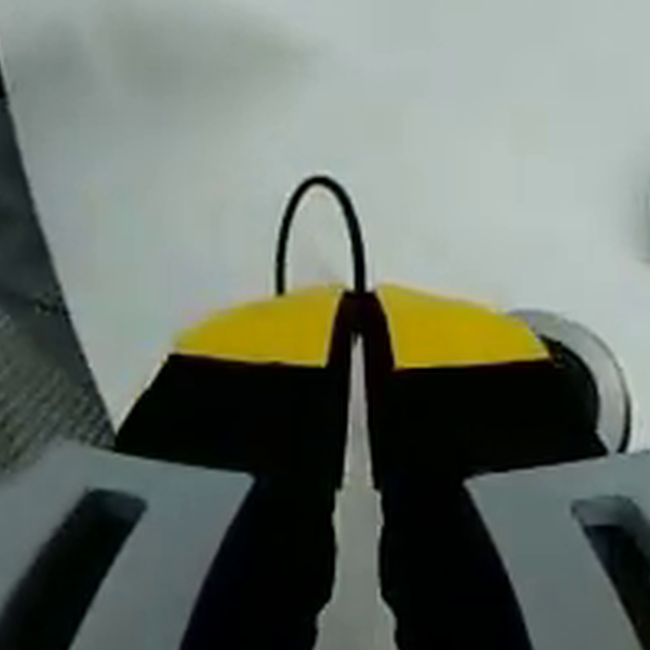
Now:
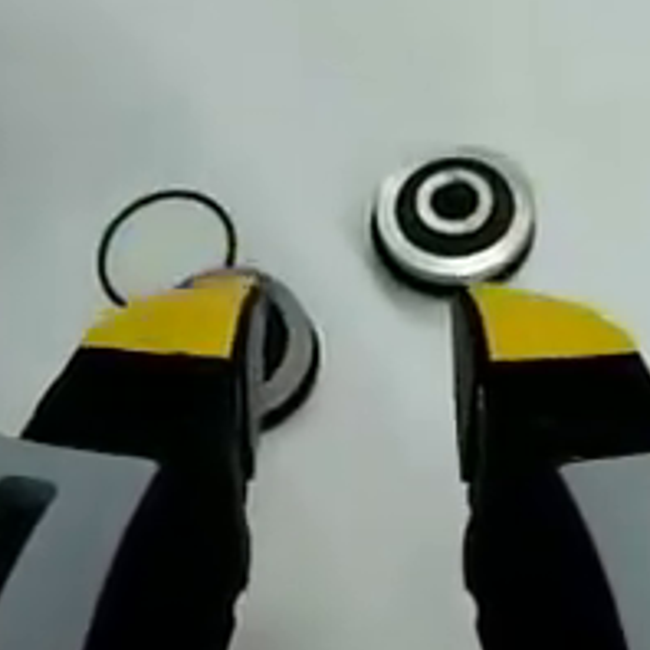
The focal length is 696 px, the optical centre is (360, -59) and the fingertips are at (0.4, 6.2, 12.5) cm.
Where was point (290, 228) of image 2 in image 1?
[552, 229]
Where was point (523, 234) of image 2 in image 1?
out of view
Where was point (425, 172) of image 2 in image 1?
out of view
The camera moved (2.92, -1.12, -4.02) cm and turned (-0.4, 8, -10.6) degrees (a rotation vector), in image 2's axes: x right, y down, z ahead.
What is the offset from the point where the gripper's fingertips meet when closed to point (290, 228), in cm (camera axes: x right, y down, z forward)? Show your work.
Match in image 1: (552, 229)
Lens distortion: too large to triangulate
Depth by eye ≈ 19.1 cm
Right of the camera ≈ -2.1 cm
Down from the camera ≈ 8.4 cm
Offset = (right, down, depth) − fingertips = (-2.1, 8.4, 19.1) − (0.4, 6.2, 12.5) = (-2.5, 2.2, 6.6) cm
Between the fingers? no
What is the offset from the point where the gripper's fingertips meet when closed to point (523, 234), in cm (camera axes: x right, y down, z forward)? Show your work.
Match in image 1: out of view, so can't triangulate
Depth by eye ≈ 16.3 cm
Right of the camera ≈ 4.1 cm
Down from the camera ≈ 7.5 cm
Offset = (right, down, depth) − fingertips = (4.1, 7.5, 16.3) − (0.4, 6.2, 12.5) = (3.7, 1.3, 3.8) cm
Between the fingers? no
